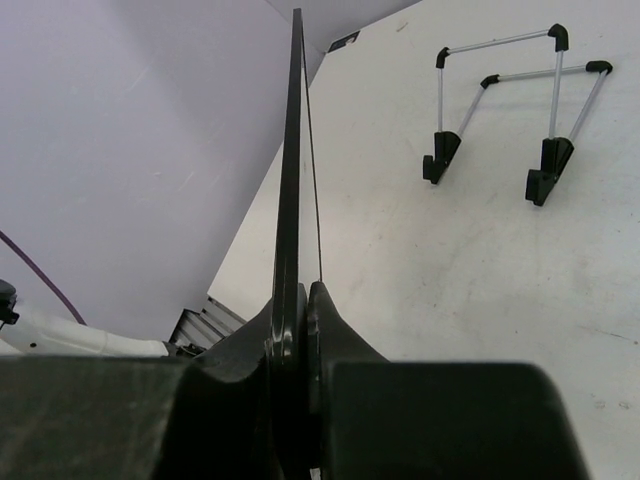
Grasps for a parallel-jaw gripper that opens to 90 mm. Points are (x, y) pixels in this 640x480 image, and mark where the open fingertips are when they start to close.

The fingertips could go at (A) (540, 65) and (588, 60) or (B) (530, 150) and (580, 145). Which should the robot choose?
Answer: B

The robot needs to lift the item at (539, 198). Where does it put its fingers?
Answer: [[539, 132], [573, 132]]

